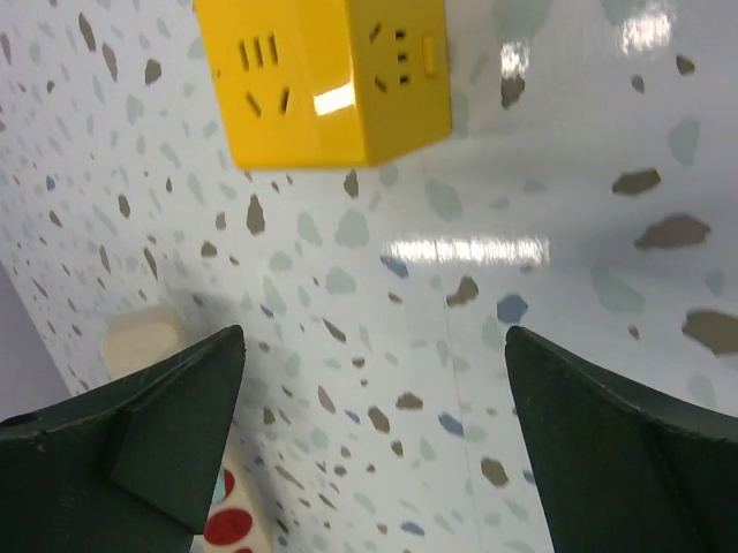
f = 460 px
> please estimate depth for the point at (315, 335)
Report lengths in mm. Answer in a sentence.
The point at (315, 335) lies at roughly 269 mm from the camera.
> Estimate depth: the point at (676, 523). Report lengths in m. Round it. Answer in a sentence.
The camera is separated from the point at (676, 523) by 0.07 m.
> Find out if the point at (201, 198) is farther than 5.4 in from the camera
Yes
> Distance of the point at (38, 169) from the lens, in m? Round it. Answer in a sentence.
From the lens, the point at (38, 169) is about 0.38 m away.
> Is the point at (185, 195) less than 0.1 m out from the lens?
No
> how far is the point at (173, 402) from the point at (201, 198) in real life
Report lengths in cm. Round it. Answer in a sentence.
The vector from the point at (201, 198) to the point at (173, 402) has a length of 20 cm.
